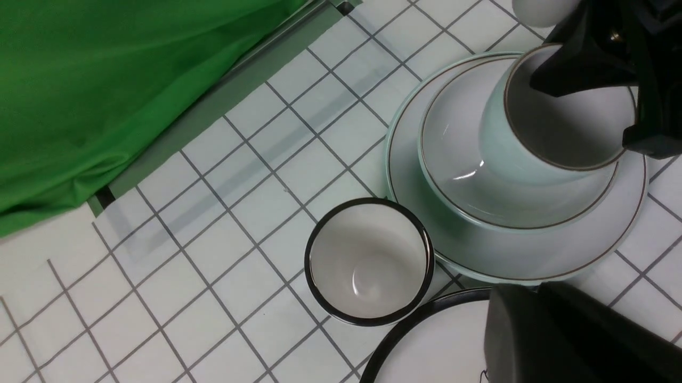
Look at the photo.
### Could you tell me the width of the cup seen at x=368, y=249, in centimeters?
7.5 cm.

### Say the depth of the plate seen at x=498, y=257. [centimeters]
33.1 cm.

